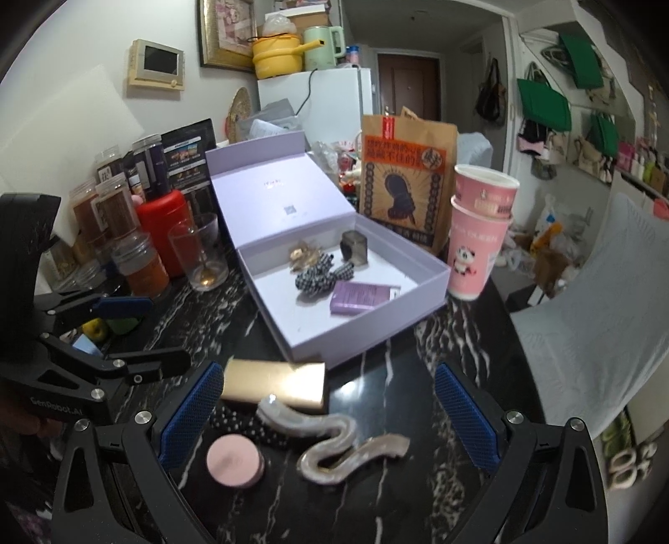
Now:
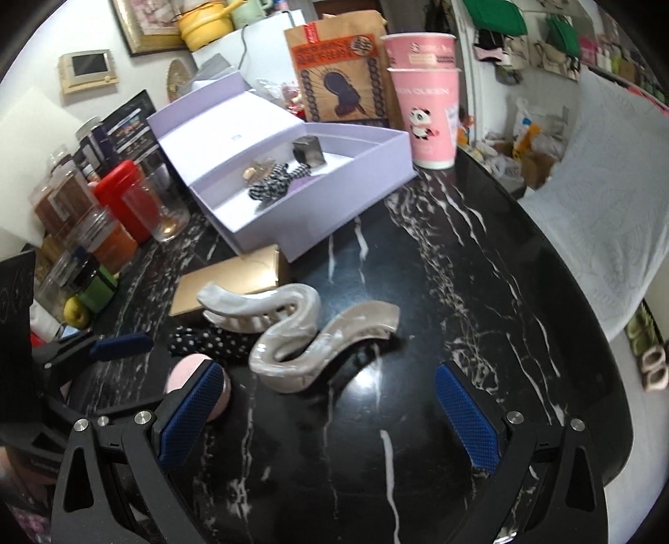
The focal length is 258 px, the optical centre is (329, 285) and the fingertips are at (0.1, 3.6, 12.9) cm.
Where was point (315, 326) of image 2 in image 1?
[350, 447]
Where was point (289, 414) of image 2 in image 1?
[310, 495]
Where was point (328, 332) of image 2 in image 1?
[358, 452]
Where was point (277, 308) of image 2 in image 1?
[324, 430]
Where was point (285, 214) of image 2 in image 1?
[335, 336]
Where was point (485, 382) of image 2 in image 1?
[454, 497]
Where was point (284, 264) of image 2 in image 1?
[325, 379]
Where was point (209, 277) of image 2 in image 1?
[260, 374]
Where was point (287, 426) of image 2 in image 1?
[307, 503]
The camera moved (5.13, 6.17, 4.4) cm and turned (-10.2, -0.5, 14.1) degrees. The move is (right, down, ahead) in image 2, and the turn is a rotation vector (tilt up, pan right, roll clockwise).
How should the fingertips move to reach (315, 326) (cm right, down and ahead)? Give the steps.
Match in image 1: (350, 447)
Lens distortion: too large to triangulate
Depth by eye ≈ 14.6 cm
Right of the camera = (x - centre x) · depth / focal length = (315 - 329) · 14.6 / 258 = -0.8 cm
Down from the camera = (y - centre y) · depth / focal length = (326 - 285) · 14.6 / 258 = 2.3 cm
Offset = (right, down, depth) - fingertips = (-0.8, 2.3, 14.6) - (0.1, 3.6, 12.9) = (-0.9, -1.3, 1.7) cm
Between the fingers? no
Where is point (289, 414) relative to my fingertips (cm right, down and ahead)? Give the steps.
Match in image 1: (310, 495)
Lens distortion: too large to triangulate
Depth by eye ≈ 14.8 cm
Right of the camera ≈ -2.6 cm
Down from the camera ≈ 8.2 cm
Offset = (right, down, depth) - fingertips = (-2.6, 8.2, 14.8) - (0.1, 3.6, 12.9) = (-2.7, 4.6, 1.9) cm
Between the fingers? no
